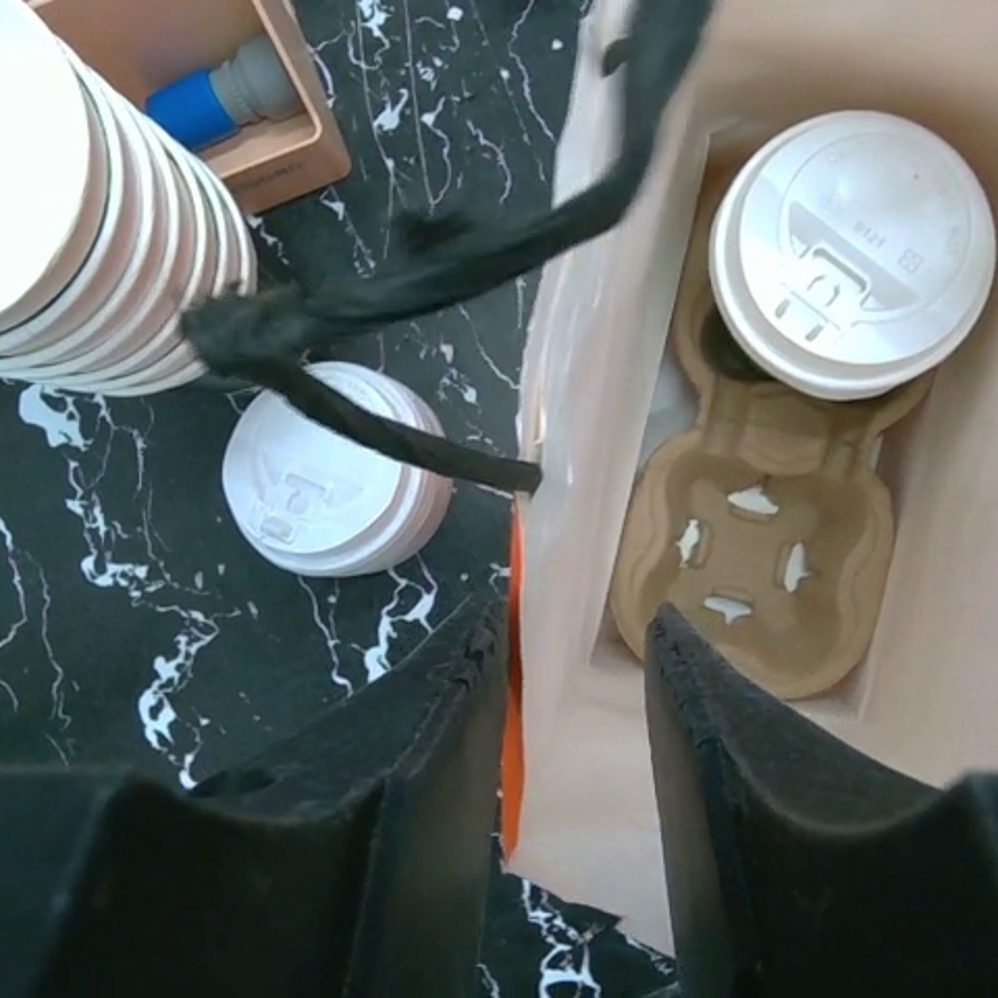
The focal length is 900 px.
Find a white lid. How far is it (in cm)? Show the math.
Location: (851, 248)
Opposite edges: (737, 335), (970, 169)
Apparent size = sqrt((970 - 737)**2 + (335 - 169)**2) = 286 px
Physical size ~ 8.9 cm
Depth = focal length * physical size / apparent size = 900 * 8.9 / 286 = 28.0 cm
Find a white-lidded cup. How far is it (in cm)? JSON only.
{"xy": [335, 510], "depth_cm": 36.1}
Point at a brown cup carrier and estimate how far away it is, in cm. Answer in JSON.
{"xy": [759, 531], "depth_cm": 37.9}
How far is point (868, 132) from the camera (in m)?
0.281
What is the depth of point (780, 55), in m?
0.292
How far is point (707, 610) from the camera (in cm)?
37.7
